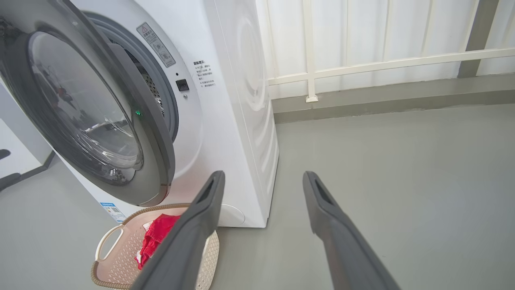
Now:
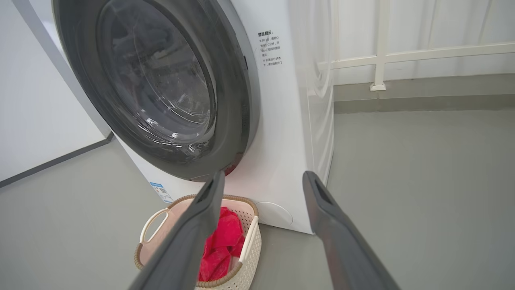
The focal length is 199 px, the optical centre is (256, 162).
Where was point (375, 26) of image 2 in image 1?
[305, 48]
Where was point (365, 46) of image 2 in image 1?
[299, 65]
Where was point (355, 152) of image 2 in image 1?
[297, 155]
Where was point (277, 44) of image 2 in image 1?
[210, 70]
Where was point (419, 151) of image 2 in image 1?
[346, 149]
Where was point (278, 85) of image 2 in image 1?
[215, 102]
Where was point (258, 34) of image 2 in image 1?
[193, 63]
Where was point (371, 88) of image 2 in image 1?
[307, 99]
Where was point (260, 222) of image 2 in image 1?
[217, 226]
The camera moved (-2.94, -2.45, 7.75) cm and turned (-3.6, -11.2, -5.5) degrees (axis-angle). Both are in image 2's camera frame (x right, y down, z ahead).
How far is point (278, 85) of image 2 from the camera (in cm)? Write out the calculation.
In image 1: (215, 102)
Lens distortion: small
Without the rotation = (215, 102) rotated by (3.6, 11.2, 5.5) degrees = (260, 87)
Shift in x = 260 − 278 = -18 px
Pixels from centre = 260 − 256 = 4 px
Depth = (focal length × move right − pixels from centre × move ahead) ÷ shift = (199 × (-2.94) − 4 × 7.75) ÷ (-18) = (-585.06 − 31) ÷ (-18) = -616.06 ÷ (-18) = 34.2 cm
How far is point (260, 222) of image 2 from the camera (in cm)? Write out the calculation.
In image 1: (217, 226)
Lens distortion: small
Without the rotation = (217, 226) rotated by (3.6, 11.2, 5.5) degrees = (252, 209)
Shift in y = 209 − 222 = -13 px
Pixels from centre = 209 − 162 = 47 px
Depth = (focal length × move down − pixels from centre × move ahead) ÷ shift = (199 × (-2.45) − 47 × 7.75) ÷ (-13) = (-487.55 − 364.25) ÷ (-13) = -851.8 ÷ (-13) = 65.5 cm
